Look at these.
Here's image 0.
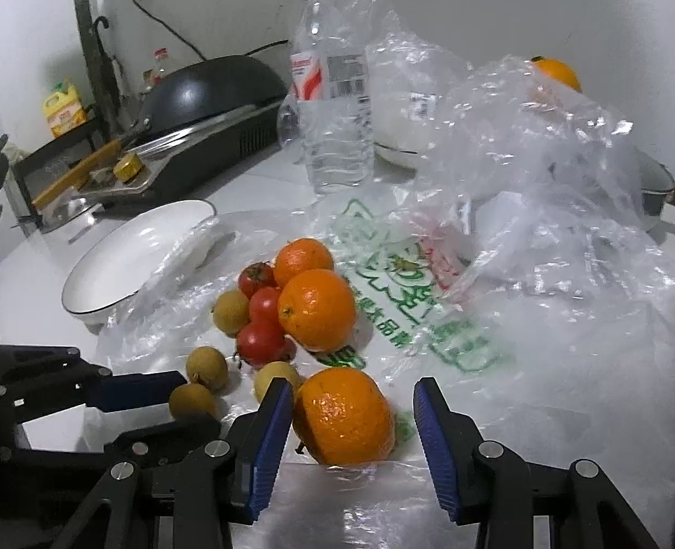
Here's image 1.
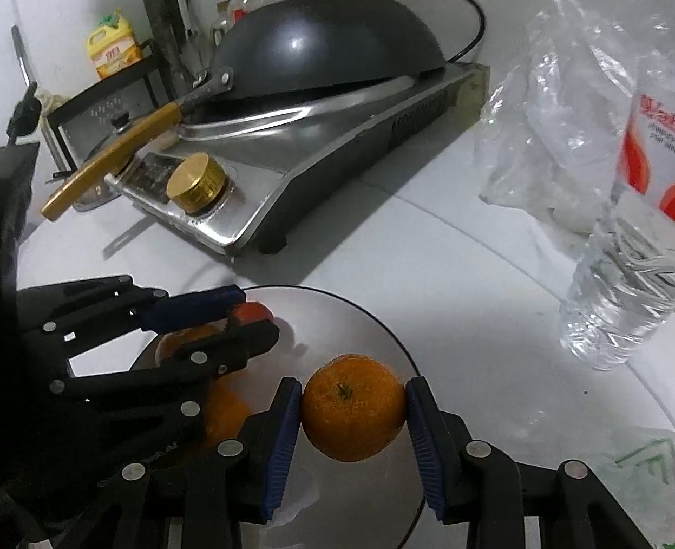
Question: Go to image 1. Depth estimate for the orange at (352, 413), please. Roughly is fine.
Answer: 10 cm

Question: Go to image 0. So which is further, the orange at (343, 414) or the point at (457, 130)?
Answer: the point at (457, 130)

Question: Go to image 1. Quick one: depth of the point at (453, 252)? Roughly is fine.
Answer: 24 cm

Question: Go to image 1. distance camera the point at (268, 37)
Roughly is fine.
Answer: 27 cm

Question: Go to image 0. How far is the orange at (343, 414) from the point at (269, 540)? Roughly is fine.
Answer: 7 cm

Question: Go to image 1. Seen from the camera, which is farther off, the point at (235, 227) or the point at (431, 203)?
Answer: the point at (431, 203)

